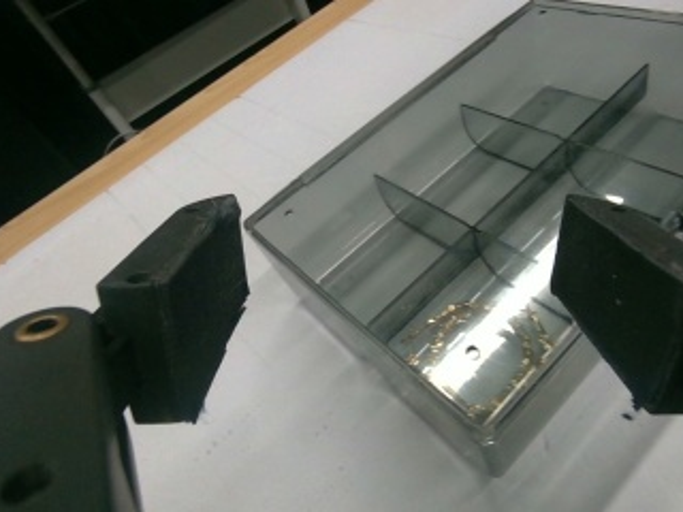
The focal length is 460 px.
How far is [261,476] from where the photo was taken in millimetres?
166

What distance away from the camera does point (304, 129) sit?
307mm

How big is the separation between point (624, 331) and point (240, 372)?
0.508 ft

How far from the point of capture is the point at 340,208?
0.21m

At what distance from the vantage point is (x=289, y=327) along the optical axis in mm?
206

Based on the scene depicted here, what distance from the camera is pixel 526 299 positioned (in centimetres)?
17.1

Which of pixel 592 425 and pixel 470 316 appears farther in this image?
pixel 470 316

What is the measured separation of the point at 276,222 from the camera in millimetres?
189

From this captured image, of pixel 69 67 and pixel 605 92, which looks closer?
pixel 605 92

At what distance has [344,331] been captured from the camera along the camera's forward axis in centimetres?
16.8

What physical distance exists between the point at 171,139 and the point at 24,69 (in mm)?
1231

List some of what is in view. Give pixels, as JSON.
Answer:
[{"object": "gold chain", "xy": [479, 353]}]

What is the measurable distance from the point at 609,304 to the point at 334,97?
10.63 inches

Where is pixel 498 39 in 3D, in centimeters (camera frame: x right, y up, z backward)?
(7.6, 10.5, -21.8)

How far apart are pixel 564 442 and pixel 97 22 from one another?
5.293 feet

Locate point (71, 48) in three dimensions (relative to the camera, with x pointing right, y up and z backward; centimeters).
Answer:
(-76.0, 58.9, -135.4)

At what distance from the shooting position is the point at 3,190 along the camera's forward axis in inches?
58.64
